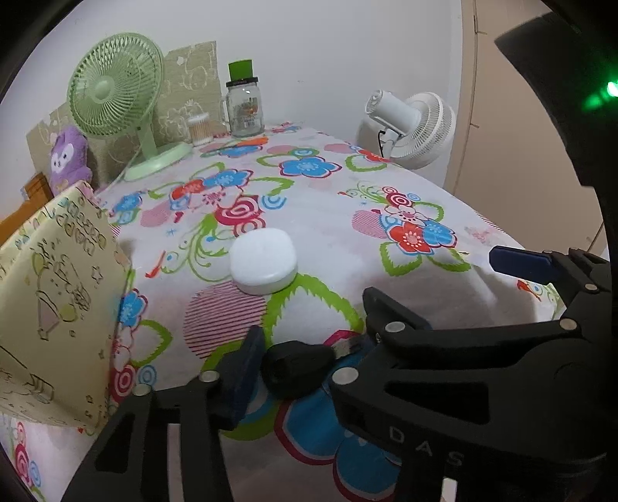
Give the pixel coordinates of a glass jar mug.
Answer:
(243, 105)

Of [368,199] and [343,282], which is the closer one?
[343,282]

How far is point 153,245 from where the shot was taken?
19.7 centimetres

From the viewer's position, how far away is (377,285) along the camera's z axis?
15.3 centimetres

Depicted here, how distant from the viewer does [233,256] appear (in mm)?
154

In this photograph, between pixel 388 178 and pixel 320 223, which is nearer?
pixel 320 223

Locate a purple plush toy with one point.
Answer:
(67, 158)

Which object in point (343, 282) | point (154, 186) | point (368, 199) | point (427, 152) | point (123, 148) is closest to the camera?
point (343, 282)

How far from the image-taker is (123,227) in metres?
0.230

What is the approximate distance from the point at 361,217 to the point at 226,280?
0.127 meters

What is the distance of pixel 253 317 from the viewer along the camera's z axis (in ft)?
0.459

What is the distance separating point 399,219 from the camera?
0.204 m

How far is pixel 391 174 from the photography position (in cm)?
27.8

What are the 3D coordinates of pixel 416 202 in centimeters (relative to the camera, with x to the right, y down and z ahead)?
(11.2, -7.1, 22.8)

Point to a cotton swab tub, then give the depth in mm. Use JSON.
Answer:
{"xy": [199, 129], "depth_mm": 444}

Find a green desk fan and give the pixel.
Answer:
[115, 89]

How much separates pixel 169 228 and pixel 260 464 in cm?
22.7

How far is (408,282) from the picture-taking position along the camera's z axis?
15.4 centimetres

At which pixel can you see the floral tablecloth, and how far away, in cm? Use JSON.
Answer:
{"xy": [323, 207], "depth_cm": 22.0}

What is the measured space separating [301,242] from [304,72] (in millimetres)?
643

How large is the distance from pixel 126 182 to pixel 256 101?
1.089 ft

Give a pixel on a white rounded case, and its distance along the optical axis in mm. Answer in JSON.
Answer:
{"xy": [264, 260], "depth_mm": 150}

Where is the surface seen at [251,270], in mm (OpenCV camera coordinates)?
(-37, 0, 144)
